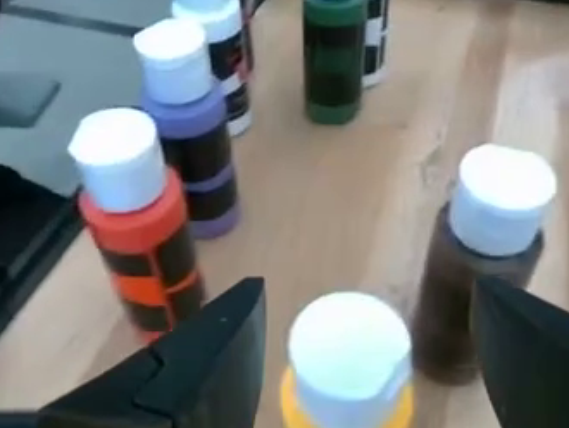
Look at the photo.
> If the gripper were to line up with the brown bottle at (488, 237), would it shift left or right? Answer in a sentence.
Relative to the gripper, the brown bottle at (488, 237) is on the right.
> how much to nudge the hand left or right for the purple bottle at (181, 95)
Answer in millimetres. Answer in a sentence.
The side offset from the fingertips to the purple bottle at (181, 95) works out to 60 millimetres to the left.
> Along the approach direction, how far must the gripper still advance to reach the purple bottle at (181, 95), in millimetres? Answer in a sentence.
Measured along the approach axis, the fingertips are short of the purple bottle at (181, 95) by 115 millimetres.
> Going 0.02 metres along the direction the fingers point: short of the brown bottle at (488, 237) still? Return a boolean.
true
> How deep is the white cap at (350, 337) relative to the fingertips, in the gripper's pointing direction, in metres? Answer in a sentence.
Along where the gripper points, the separation between its tips and the white cap at (350, 337) is 0.006 metres.
